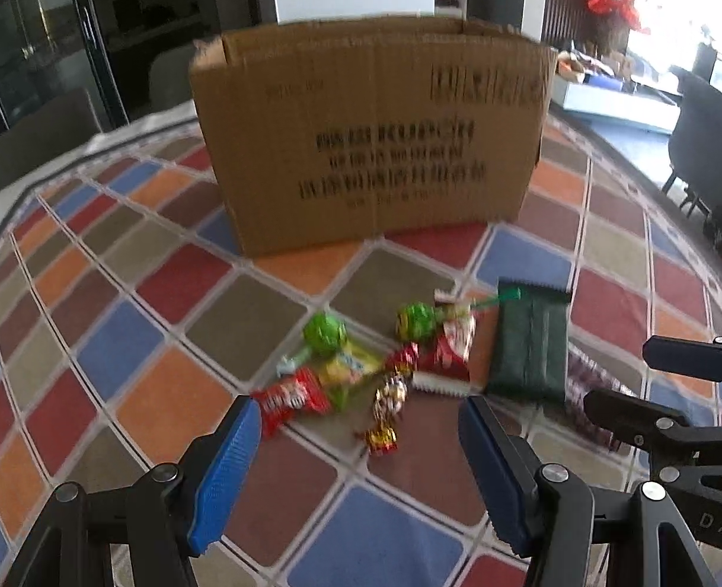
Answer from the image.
- Check which of the spot at pixel [573, 420] and the spot at pixel [609, 174] is farther from the camera.
Options: the spot at pixel [609, 174] | the spot at pixel [573, 420]
- the spot at pixel [609, 174]
- The spot at pixel [629, 204] or the spot at pixel [217, 565]: which one is nearer the camera?
Options: the spot at pixel [217, 565] | the spot at pixel [629, 204]
- the spot at pixel [217, 565]
- how far between the spot at pixel [612, 60] and the spot at pixel [217, 565]
Options: 4.788 meters | 2.981 meters | 1.857 meters | 1.156 meters
- 2.981 meters
- Need depth of the spot at pixel [214, 82] from the camera.
Options: 0.159 meters | 0.100 meters | 0.251 meters | 0.398 meters
- 0.159 meters
- What's the distance to the spot at pixel [612, 60] from the camera position?
Options: 1.690 meters | 3.089 meters
- 1.690 meters
- For this image, determine the depth of the spot at pixel [590, 369].
Options: 0.189 meters | 0.414 meters
- 0.189 meters
- Distance of the spot at pixel [629, 204] relative to the spot at pixel [609, 174]?
Options: 0.060 meters | 0.029 meters | 0.042 meters
- 0.060 meters
